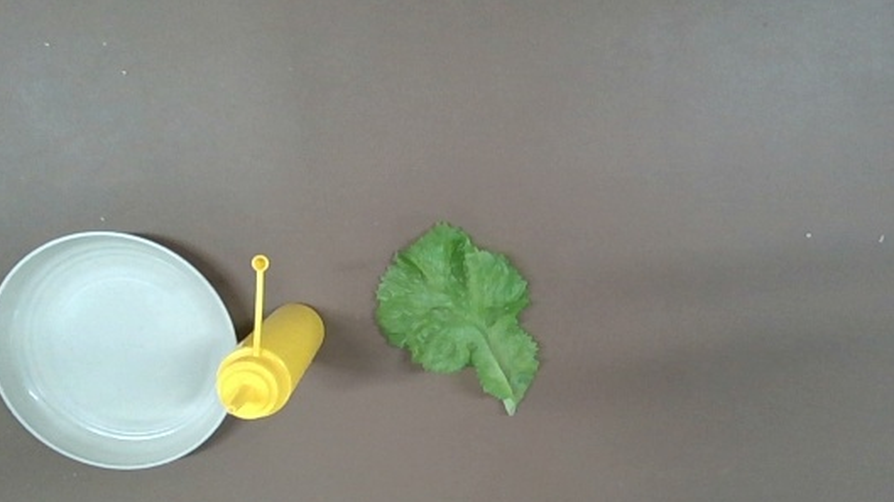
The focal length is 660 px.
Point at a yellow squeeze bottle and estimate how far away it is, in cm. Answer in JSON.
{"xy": [261, 374], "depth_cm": 40.1}
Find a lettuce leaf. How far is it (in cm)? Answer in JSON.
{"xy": [453, 298], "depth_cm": 53.7}
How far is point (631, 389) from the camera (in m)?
0.57
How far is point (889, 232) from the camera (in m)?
0.55
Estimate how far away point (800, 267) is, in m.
0.56
